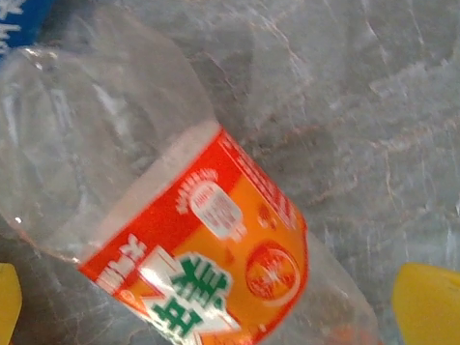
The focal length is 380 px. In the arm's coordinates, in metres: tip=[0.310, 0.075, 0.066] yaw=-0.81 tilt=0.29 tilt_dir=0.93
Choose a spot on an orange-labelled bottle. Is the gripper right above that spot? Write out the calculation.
Orange-labelled bottle: at (200, 268)
Where the gripper would land: (205, 281)
Gap right in the image ≈ 0.000 m
Gap up in the image ≈ 0.007 m
Image right, in the arm's axes = (cos(yaw), sin(yaw)) = (cos(-0.81), sin(-0.81)) = (0.689, -0.724)
Image up, in the arm's axes = (-sin(yaw), cos(yaw)) = (0.724, 0.689)
Move = gap right × image right + gap up × image up = 0.000 × (0.689, -0.724) + 0.007 × (0.724, 0.689) = (0.005, 0.005) m
Target = tip + move = (0.310, 0.075) + (0.005, 0.005) = (0.315, 0.080) m
Length of the move = √(0.005² + 0.005²) = 0.007 m
Lined up (within 0.02 m)? 0.007 < 0.02, so yes
